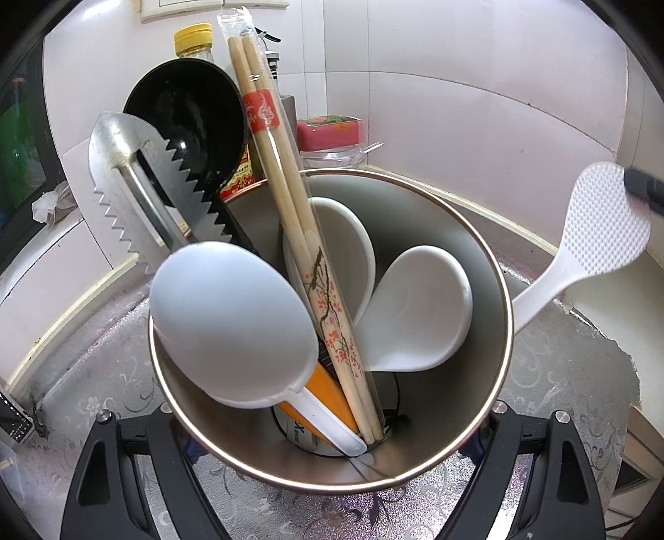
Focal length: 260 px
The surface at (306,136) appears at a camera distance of 25 centimetres.
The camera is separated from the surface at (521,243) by 23 centimetres.
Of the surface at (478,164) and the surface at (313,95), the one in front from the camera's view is the surface at (478,164).
